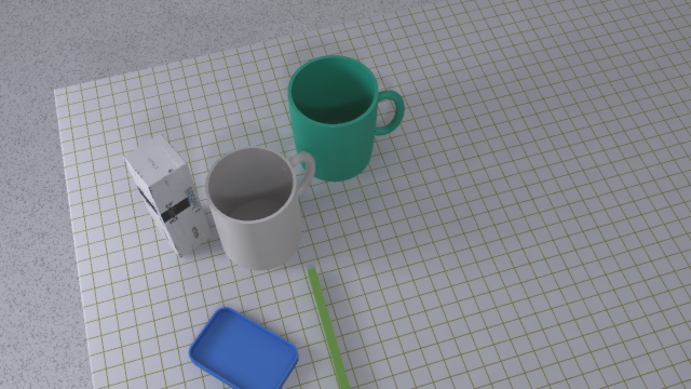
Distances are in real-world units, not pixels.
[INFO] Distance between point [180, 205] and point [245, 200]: 10.9cm
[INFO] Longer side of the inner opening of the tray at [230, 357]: 9.4cm
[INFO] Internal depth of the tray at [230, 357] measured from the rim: 0.9cm
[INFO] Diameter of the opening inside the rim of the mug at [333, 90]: 8.7cm
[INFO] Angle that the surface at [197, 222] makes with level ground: 90°
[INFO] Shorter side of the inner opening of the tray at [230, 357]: 6.1cm
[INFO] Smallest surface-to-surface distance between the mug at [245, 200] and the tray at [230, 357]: 4.9cm
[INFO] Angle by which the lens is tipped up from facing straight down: 30°
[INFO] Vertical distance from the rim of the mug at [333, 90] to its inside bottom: 10.8cm
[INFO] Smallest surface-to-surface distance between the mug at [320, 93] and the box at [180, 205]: 12.7cm
